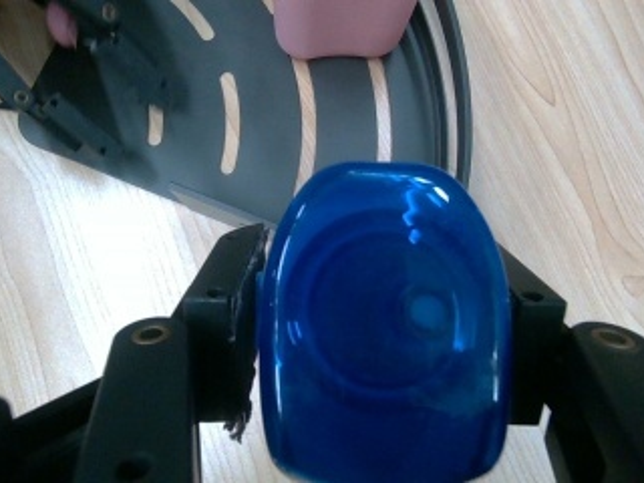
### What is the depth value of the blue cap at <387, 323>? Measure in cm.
7 centimetres

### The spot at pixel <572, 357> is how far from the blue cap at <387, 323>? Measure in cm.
3 centimetres

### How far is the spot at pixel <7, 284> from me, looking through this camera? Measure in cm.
21 centimetres

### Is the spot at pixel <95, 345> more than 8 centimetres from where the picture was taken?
Yes

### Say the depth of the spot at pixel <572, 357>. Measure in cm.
7 centimetres

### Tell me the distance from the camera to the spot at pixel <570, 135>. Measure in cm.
24 centimetres

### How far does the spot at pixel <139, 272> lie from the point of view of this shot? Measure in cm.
21 centimetres

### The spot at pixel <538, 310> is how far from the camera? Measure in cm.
7 centimetres

